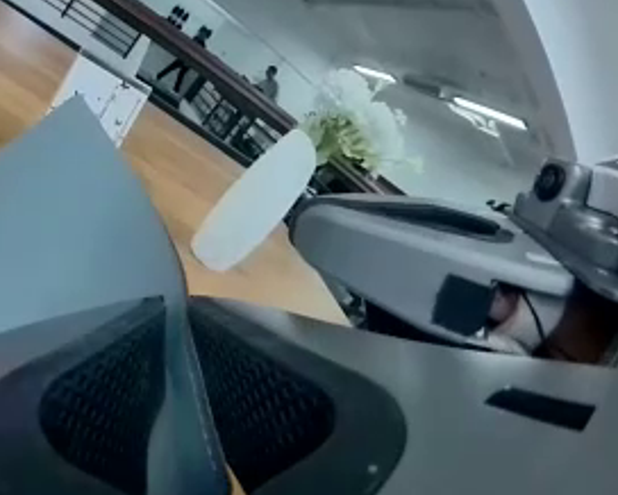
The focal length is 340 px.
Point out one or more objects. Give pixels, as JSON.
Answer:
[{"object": "notebook", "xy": [23, 244]}]

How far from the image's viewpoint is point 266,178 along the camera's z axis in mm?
419

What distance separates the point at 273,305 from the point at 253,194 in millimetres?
173

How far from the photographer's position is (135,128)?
1.990ft

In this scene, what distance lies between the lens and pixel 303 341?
94 mm

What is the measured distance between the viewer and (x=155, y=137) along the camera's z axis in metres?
0.668

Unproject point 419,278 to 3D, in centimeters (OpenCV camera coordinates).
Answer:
(3.8, 1.1, 13.1)

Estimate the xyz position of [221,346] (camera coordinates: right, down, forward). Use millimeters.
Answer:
(-25, 31, 108)

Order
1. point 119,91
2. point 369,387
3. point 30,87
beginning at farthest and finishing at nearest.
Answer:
point 30,87 > point 119,91 > point 369,387

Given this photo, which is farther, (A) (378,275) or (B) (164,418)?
(A) (378,275)

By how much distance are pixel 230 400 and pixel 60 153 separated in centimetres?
14.2

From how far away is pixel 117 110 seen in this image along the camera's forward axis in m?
0.294

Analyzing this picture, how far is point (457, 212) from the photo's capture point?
0.179 m

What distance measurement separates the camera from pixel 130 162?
18.83 inches

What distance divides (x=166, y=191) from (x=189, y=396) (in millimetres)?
453

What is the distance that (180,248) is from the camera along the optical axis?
1.360 ft

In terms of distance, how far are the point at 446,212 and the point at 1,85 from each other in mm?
515

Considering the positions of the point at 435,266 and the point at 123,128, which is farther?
the point at 123,128
